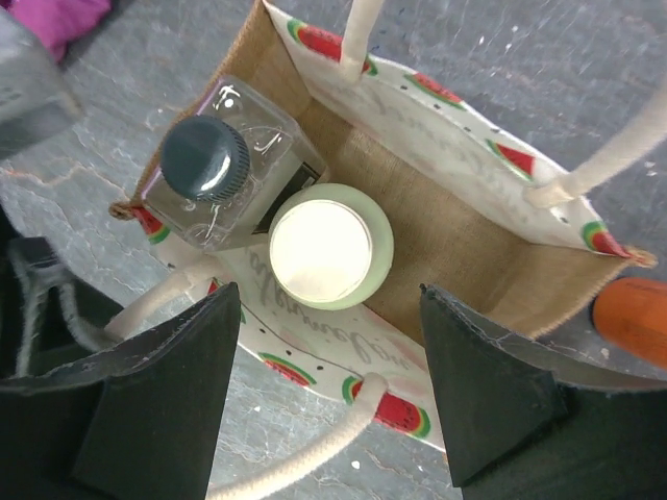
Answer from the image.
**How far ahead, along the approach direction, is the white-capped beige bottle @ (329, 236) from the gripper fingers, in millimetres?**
40 millimetres.

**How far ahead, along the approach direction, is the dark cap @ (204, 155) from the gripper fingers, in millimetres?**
52 millimetres.

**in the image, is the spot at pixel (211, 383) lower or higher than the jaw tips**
Lower.

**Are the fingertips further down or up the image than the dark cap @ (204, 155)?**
Down.

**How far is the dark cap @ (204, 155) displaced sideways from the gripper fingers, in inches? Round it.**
2 inches left.

